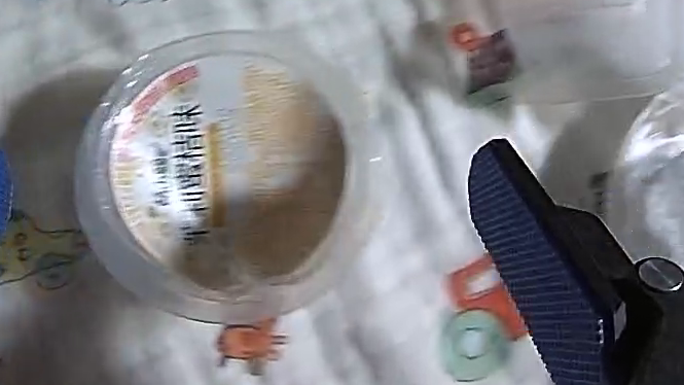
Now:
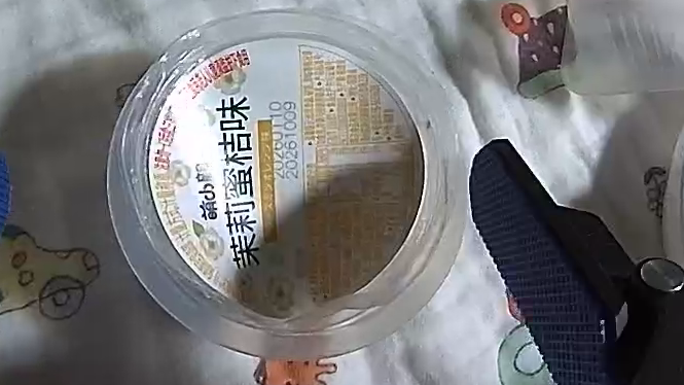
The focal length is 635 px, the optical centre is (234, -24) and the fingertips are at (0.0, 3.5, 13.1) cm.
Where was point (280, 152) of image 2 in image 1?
[228, 150]
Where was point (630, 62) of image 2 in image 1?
[570, 74]
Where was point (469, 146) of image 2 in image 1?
[416, 150]
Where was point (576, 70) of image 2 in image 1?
[522, 83]
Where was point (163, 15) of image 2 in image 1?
[146, 35]
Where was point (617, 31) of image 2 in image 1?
[557, 46]
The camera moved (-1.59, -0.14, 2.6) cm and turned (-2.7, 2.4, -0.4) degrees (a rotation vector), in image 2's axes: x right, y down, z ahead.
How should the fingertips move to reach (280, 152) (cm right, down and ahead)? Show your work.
Match in image 1: (228, 150)
Lens distortion: small
With the camera's turn undone = (228, 150) rotated by (2.7, -2.4, 0.4) degrees = (200, 118)
Disparity in x = 200 - 280 = -80 px
Pixels from centre = 200 - 234 = -34 px
Depth = (focal length * move right - pixels from centre * move ahead) / disparity = (635 * (-1.59) - (-34) * 2.6) / (-80) = (-1009.65 - (-88.4)) / (-80) = -921.25 / (-80) = 11.5 cm
Right of the camera = (x - centre x) * depth / focal length = (280 - 234) * 11.5 / 635 = 0.8 cm
Down from the camera = (y - centre y) * depth / focal length = (152 - (-24)) * 11.5 / 635 = 3.2 cm
From the fingertips = (right, down, depth) - fingertips = (0.8, 3.2, 11.5) - (0.0, 3.5, 13.1) = (0.8, -0.3, -1.6) cm
Between the fingers? yes
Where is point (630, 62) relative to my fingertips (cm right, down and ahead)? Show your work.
Match in image 1: (570, 74)
Lens distortion: too large to triangulate
Estimated depth ~ 14.2 cm
Right of the camera ~ 10.4 cm
Down from the camera ~ 2.2 cm
From the fingertips = (right, down, depth) - fingertips = (10.4, 2.2, 14.2) - (0.0, 3.5, 13.1) = (10.4, -1.3, 1.1) cm
Between the fingers? no
